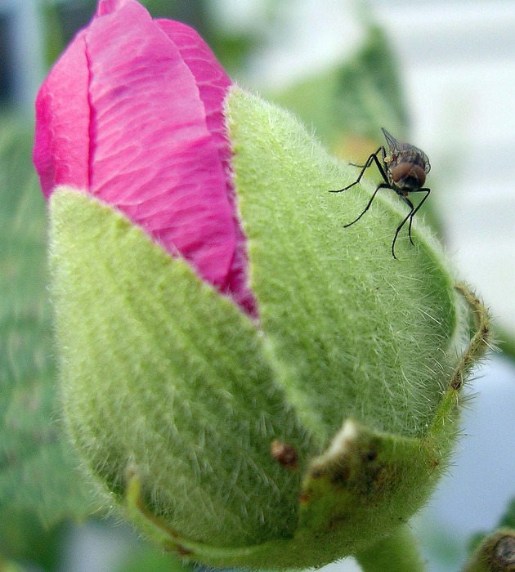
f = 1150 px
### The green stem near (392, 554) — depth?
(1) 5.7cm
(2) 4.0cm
1

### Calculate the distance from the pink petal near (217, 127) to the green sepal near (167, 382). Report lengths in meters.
0.012m

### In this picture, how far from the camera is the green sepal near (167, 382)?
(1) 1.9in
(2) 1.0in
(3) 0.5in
1

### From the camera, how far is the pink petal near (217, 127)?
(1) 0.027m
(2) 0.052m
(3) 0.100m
2

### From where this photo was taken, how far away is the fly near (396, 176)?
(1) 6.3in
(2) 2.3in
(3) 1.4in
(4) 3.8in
2

